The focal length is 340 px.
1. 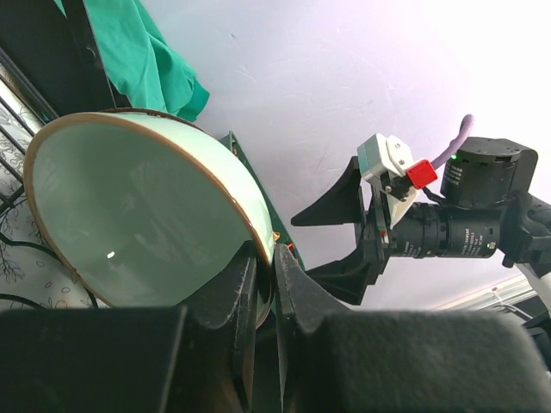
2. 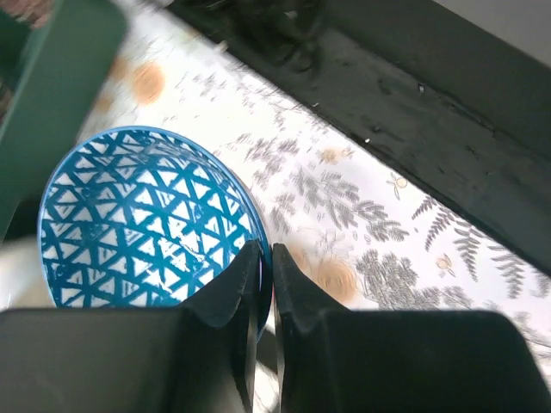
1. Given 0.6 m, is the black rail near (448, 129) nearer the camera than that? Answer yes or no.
yes
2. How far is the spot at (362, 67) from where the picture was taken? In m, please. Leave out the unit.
0.281
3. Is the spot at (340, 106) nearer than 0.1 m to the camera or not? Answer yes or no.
no
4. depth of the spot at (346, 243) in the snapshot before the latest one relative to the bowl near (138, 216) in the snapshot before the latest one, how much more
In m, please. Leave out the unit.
0.541
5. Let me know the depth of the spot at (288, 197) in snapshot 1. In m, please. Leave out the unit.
0.632
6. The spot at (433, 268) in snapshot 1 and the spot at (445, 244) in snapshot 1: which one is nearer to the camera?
spot at (445, 244) in snapshot 1
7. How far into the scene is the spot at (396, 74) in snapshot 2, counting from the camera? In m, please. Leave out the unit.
0.274
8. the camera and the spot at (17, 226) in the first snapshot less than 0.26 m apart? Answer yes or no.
yes
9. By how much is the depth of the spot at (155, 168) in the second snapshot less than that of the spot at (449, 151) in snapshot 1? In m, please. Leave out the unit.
0.120
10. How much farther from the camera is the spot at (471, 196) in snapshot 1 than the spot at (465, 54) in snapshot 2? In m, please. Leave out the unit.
0.054
